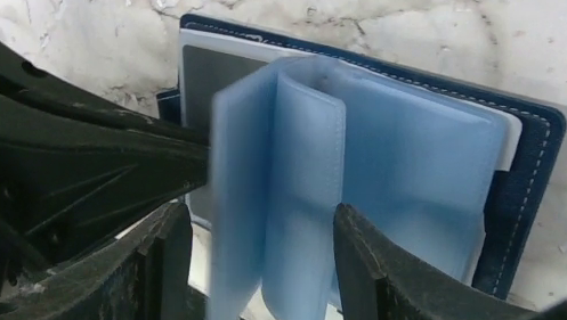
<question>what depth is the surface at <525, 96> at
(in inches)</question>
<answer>5.8 inches</answer>
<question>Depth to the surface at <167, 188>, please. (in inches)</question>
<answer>7.8 inches</answer>
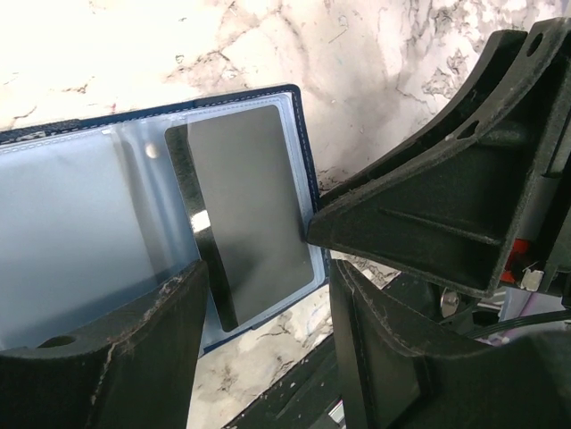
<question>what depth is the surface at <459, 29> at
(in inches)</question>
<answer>11.5 inches</answer>
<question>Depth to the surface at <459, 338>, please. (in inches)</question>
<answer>3.0 inches</answer>
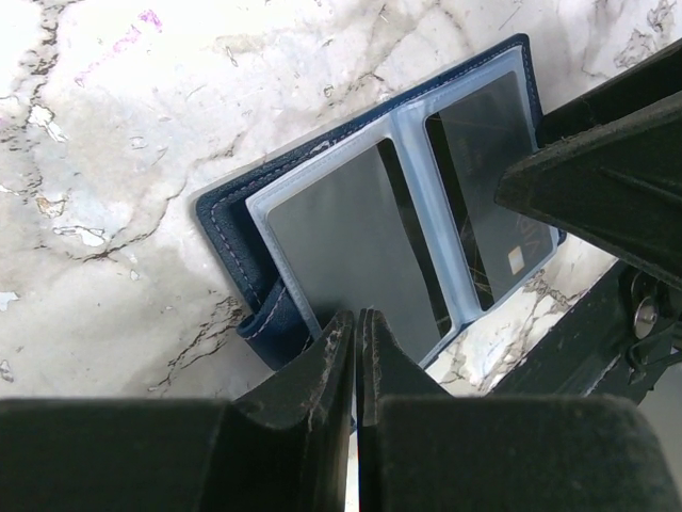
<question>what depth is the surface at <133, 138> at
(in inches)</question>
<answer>4.9 inches</answer>
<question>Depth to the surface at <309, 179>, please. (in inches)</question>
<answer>5.7 inches</answer>
